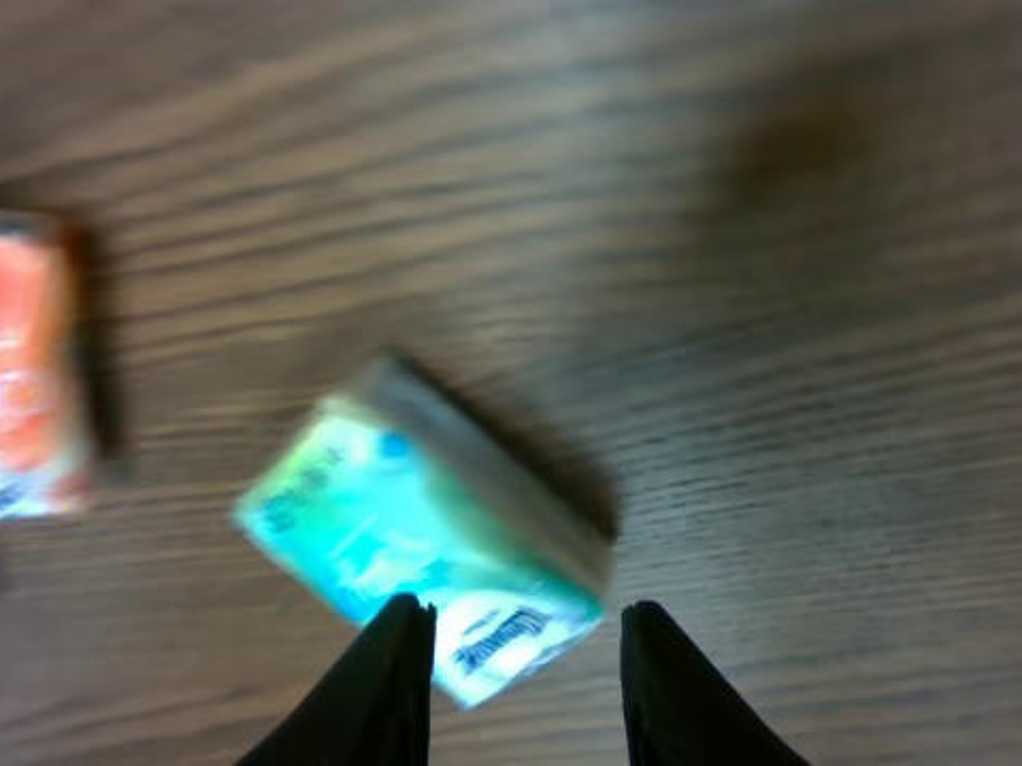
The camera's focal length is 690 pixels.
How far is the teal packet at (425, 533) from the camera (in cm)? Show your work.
True span ≈ 7.2 cm
Edges: (300, 430), (566, 650)
Span in pixels = √((566 − 300)² + (650 − 430)²) = 345 px
Distance = focal length × true span / span in pixels = 690 × 7.2 / 345 = 14.4 cm
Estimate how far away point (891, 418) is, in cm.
13.9
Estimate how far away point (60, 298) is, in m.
0.15
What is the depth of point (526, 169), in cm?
13.3
